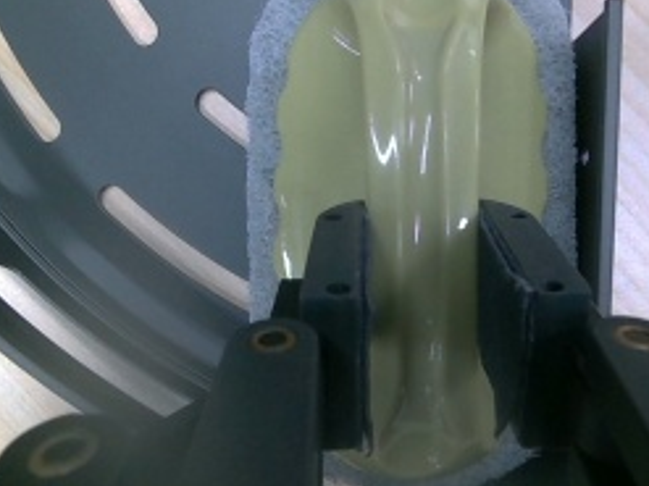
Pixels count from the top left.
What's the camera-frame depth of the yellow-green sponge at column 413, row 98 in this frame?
The depth is 9.2cm.

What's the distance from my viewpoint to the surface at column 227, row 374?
6.7cm from the camera.

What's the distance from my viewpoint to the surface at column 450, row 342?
9.5cm or so.

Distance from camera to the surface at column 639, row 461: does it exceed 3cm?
Yes.

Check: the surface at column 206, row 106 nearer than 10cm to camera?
No.

